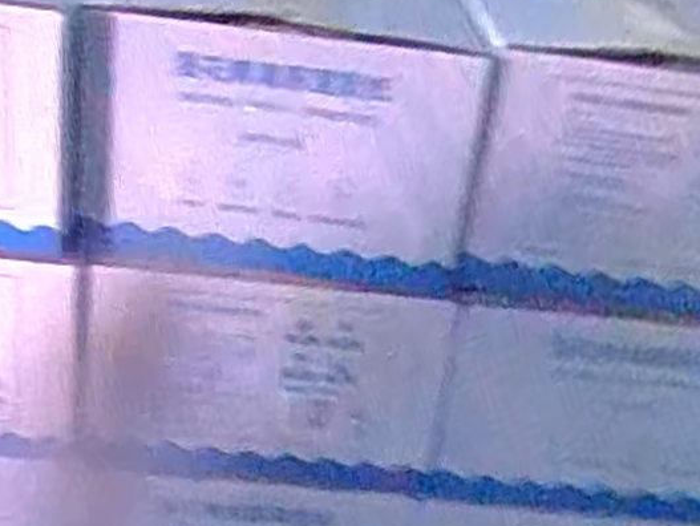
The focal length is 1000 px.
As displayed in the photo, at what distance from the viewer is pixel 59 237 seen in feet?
1.562

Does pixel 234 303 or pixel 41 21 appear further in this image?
pixel 234 303

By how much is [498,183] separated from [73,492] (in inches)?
10.95

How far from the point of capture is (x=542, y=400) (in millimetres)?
520

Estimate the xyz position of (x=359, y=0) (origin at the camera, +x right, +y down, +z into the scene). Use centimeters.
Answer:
(0.8, -23.3, 89.9)

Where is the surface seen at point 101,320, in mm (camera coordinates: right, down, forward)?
(-124, 29, 490)

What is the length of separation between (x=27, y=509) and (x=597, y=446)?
1.018ft

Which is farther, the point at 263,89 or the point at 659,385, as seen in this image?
the point at 659,385

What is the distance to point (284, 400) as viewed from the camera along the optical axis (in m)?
0.516

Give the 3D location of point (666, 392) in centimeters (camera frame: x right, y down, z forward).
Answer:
(16.3, 6.7, 52.4)

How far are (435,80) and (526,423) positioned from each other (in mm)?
187

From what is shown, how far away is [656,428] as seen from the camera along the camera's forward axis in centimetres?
53.0

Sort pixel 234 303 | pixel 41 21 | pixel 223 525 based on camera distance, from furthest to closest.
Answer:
pixel 223 525 > pixel 234 303 > pixel 41 21

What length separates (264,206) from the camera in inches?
19.10

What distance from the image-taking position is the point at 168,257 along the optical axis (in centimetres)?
48.0

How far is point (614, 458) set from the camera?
0.534 meters

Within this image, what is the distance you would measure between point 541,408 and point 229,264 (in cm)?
17.9

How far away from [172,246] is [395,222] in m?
0.108

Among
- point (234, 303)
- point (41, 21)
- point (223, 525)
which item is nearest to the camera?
point (41, 21)

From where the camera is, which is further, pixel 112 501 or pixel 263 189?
pixel 112 501

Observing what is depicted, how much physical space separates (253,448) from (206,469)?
0.029 metres

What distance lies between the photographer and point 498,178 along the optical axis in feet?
1.557

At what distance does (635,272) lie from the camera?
1.643 feet
